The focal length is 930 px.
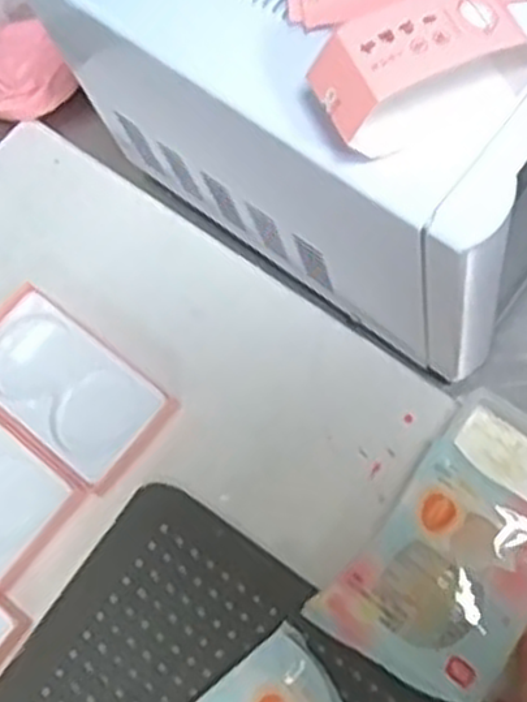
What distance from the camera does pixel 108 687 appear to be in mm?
644

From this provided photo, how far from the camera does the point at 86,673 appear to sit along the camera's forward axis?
64.8 centimetres

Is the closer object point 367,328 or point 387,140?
point 387,140

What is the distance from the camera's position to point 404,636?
1.905 ft

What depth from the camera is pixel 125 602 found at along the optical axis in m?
0.656

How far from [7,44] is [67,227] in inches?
6.77

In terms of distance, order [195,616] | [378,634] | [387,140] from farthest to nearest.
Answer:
[195,616] > [378,634] > [387,140]

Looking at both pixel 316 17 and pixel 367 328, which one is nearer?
pixel 316 17

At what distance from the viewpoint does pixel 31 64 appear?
2.516ft

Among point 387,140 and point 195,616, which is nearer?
point 387,140

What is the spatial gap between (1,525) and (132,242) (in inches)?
8.50

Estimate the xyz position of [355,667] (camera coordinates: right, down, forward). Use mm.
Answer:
(60, 193, 612)

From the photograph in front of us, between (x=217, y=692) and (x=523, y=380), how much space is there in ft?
0.938

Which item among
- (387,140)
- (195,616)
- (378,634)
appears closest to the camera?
(387,140)

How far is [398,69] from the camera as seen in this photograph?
40.0 centimetres

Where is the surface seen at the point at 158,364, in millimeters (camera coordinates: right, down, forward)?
(-73, 6, 694)

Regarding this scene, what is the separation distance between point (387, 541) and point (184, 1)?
36.3 centimetres

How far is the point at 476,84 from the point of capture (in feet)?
1.488

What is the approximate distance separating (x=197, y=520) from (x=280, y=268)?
0.187 meters

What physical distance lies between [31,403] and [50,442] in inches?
1.25

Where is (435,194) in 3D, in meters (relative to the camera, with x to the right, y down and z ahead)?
(0.083, -0.075, 0.437)

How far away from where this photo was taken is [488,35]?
397mm

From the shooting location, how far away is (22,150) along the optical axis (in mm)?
769
